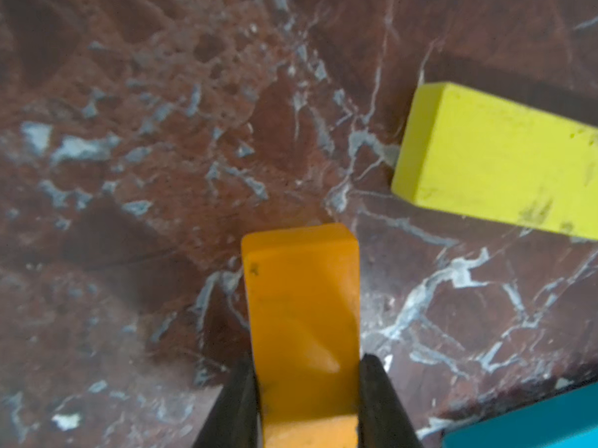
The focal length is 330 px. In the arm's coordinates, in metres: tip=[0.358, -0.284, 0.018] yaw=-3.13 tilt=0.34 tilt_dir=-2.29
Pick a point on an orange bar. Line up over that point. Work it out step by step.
Orange bar: pixel (302, 311)
Spot straight below the gripper: (309, 373)
Gap right in the image ≈ -0.004 m
Gap up in the image ≈ 0.023 m
Image right, in the arm's axes = (cos(yaw), sin(yaw)) = (cos(-3.13), sin(-3.13)) = (-1.000, -0.012)
Image up, in the arm's axes = (-sin(yaw), cos(yaw)) = (0.012, -1.000)
Move = gap right * image right + gap up * image up = -0.004 * (-1.000, -0.012) + 0.023 * (0.012, -1.000) = (0.004, -0.023) m
Goal = tip + move = (0.358, -0.284) + (0.004, -0.023) = (0.362, -0.307) m
Distance to move = sqrt(0.004^2 + (-0.023)^2) = 0.023 m
Lined up before moving (within 0.02 m)? 0.023 >= 0.02, so no
